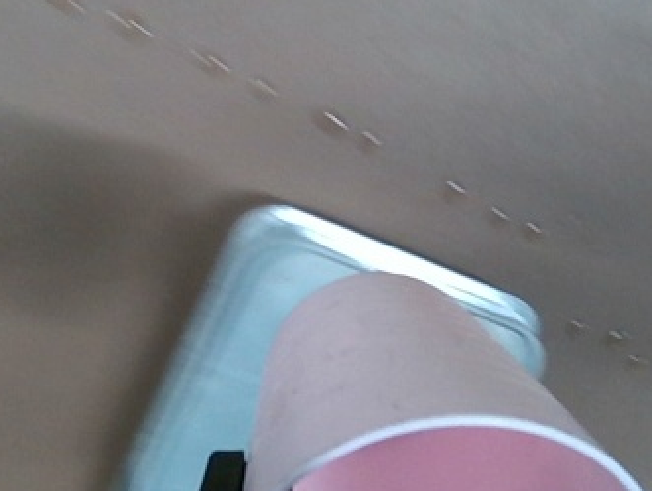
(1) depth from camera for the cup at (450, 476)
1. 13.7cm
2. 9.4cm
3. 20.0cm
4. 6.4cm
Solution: 3.
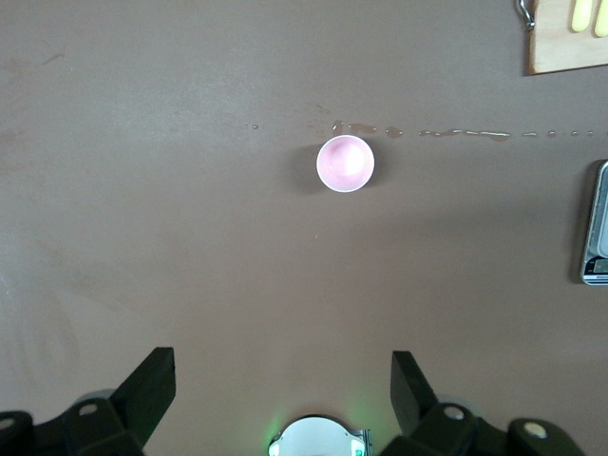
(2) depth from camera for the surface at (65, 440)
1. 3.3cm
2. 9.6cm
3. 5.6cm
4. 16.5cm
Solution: 2.
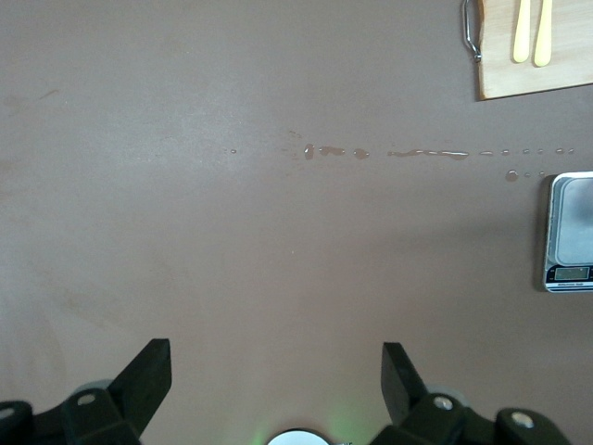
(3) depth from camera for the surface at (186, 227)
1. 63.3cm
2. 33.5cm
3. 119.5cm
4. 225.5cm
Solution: 1.
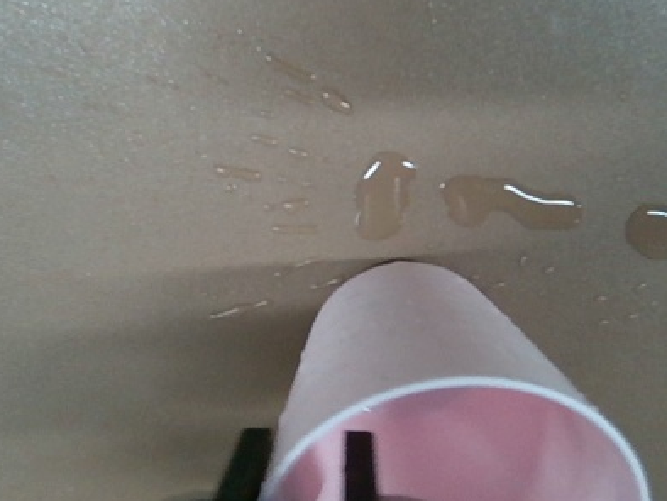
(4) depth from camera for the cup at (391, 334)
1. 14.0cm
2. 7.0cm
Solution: 1.
